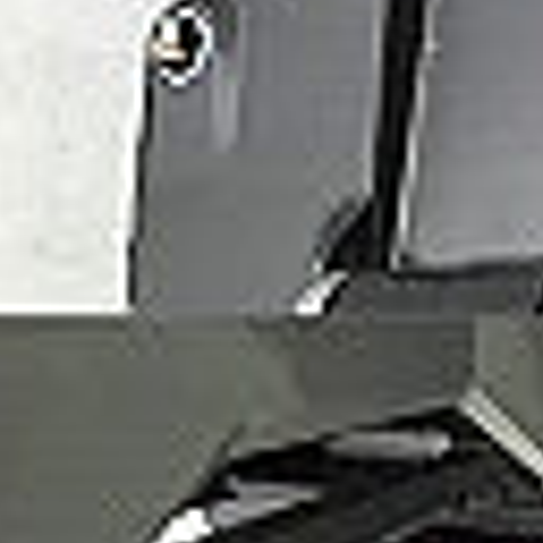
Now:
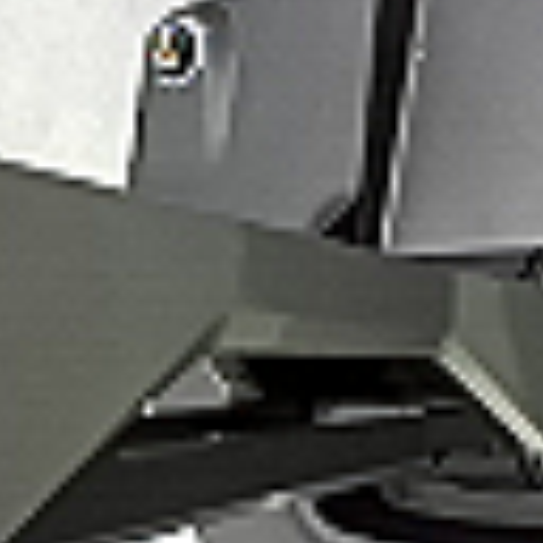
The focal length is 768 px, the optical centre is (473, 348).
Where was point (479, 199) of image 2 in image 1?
[494, 202]
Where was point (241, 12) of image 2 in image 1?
[247, 2]
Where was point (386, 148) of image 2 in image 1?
[397, 148]
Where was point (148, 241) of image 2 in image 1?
[156, 358]
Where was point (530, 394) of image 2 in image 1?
out of view
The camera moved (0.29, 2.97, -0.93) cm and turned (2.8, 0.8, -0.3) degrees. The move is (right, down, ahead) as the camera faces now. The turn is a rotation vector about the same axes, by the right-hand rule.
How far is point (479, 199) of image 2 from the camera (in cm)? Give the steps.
In image 1: (494, 202)
Lens distortion: small
Corrected for the turn = (494, 202) rotated by (-2.8, -0.8, 0.3) degrees = (484, 241)
Disparity in y = 241 − 199 = 42 px
Pixels from centre = 241 − 348 = -107 px
Depth = (focal length × move down − pixels from centre × move ahead) ÷ disparity = (768 × 2.97 − (-107) × (-0.93)) ÷ 42 = (2280.96 − 99.51) ÷ 42 = 2181.45 ÷ 42 = 51.9 cm
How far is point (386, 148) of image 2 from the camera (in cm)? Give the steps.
In image 1: (397, 148)
Lens distortion: small
Corrected for the turn = (397, 148) rotated by (-2.8, -0.8, 0.3) degrees = (388, 187)
Disparity in y = 187 − 148 = 39 px
Pixels from centre = 187 − 348 = -161 px
Depth = (focal length × move down − pixels from centre × move ahead) ÷ disparity = (768 × 2.97 − (-161) × (-0.93)) ÷ 39 = (2280.96 − 149.73) ÷ 39 = 2131.23 ÷ 39 = 54.6 cm
